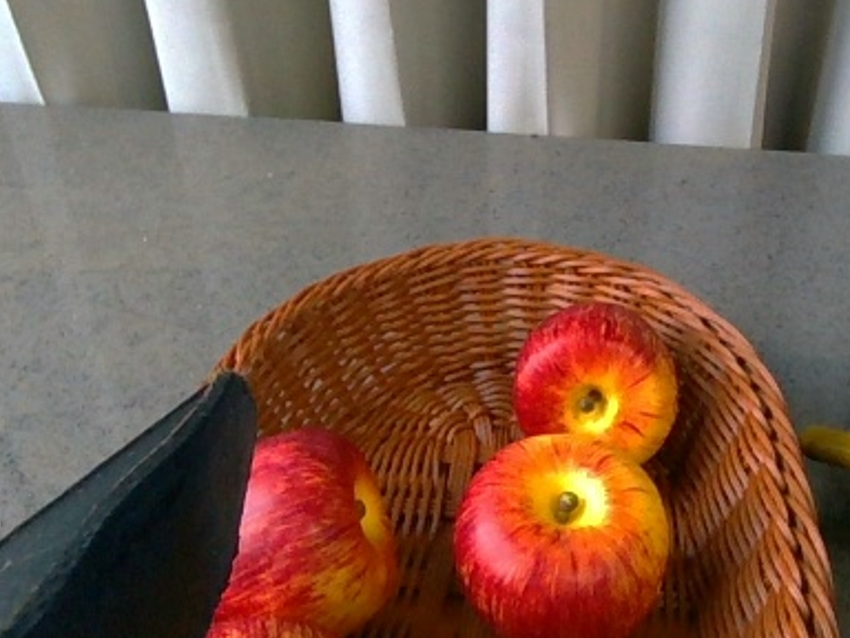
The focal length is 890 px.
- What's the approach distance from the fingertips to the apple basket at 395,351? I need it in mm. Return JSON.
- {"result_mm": 260}
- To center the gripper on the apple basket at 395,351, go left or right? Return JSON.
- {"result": "left"}
